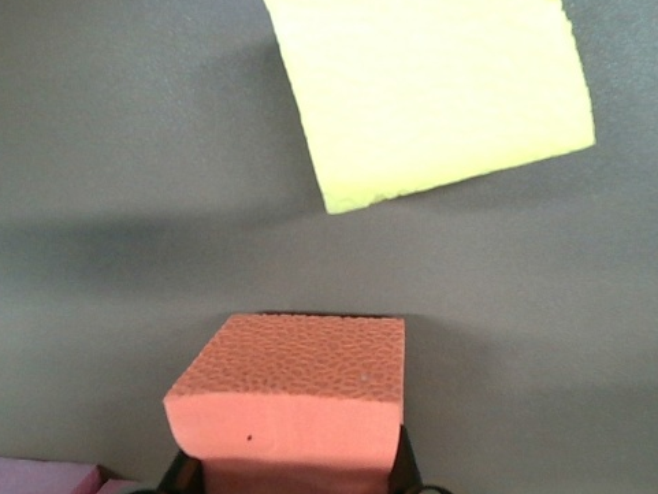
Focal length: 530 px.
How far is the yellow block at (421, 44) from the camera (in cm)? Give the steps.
True size ≈ 5.7 cm
Edges: (289, 80), (563, 7)
Apparent size = √((563 − 289)² + (80 − 7)²) = 284 px
Depth = focal length × true size ÷ apparent size = 530 × 5.7 ÷ 284 = 10.6 cm
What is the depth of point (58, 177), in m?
0.196
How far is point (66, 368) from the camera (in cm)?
21.4
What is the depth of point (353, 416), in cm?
12.3
